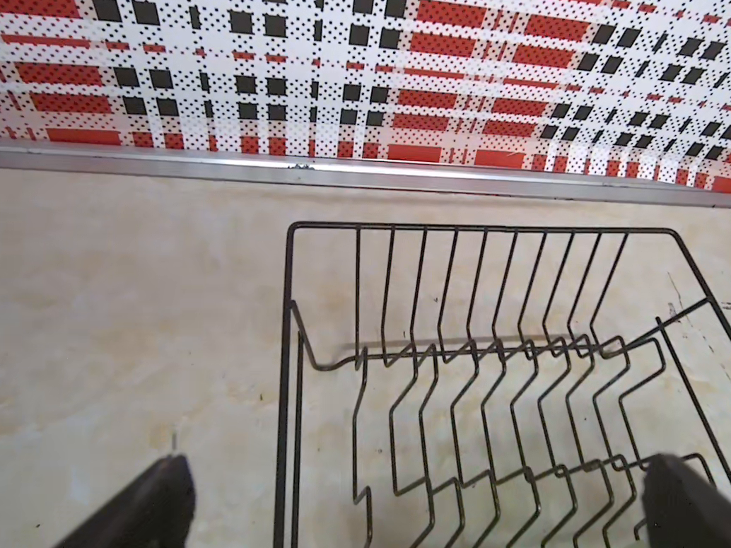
Q1. What advance is still needed to bring the fingertips level with the dish rack located at (465,484)? Measure in cm.
A1. 17.6 cm

Q2. To get my fingers lined up with the dish rack located at (465,484), which way and how far do I move sideways? Measure in cm.
A2. right 4.0 cm

